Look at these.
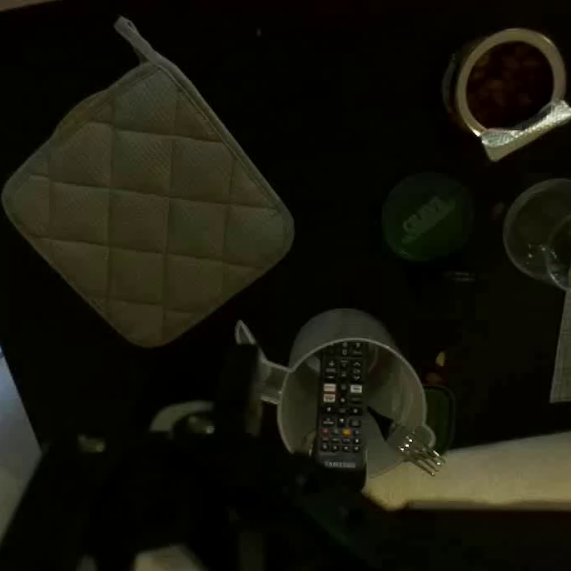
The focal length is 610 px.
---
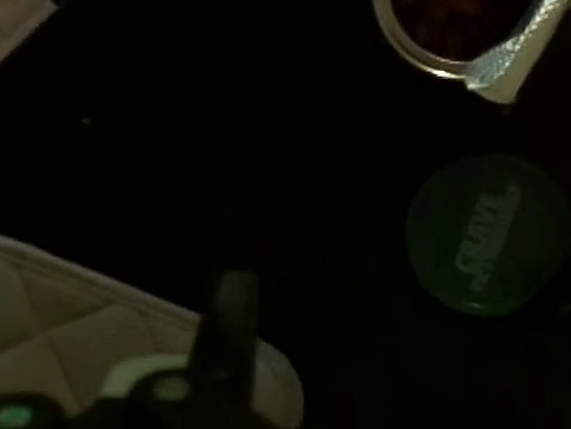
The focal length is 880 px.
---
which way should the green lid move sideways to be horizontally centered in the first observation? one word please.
Left.

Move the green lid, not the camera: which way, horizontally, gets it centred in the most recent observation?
Left.

